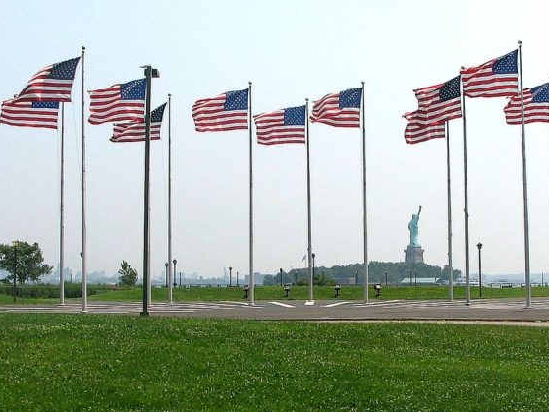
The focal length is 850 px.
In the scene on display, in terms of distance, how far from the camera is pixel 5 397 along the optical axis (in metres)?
12.3

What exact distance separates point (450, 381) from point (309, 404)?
2.62 m

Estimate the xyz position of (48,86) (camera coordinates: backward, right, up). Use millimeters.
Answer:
(-29598, -7857, 4168)

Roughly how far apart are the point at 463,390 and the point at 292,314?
15.6 m

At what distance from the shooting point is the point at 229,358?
1501 cm

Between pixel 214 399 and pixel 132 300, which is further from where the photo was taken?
pixel 132 300

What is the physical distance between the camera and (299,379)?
13.5 meters

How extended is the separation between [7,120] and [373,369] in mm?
20870

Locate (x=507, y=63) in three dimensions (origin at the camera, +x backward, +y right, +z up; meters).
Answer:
(-32.38, 8.89, 5.44)

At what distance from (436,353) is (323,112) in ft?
72.9

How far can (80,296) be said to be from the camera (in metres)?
57.1

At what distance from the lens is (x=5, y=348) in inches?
603

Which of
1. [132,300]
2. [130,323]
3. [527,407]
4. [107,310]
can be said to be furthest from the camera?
[132,300]

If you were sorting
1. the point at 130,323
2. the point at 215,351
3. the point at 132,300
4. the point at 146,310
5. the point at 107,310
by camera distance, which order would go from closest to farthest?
1. the point at 215,351
2. the point at 130,323
3. the point at 146,310
4. the point at 107,310
5. the point at 132,300

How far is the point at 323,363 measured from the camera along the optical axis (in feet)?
47.9

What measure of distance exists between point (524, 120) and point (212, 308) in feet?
49.3

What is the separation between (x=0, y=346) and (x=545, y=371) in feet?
31.6

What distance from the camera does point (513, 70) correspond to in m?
32.3

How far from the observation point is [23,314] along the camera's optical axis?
76.5 feet

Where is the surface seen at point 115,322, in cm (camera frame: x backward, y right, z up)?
(-1970, -368, -268)

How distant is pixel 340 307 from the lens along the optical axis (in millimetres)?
33859

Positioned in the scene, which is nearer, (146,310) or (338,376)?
(338,376)

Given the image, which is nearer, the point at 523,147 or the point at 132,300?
the point at 523,147
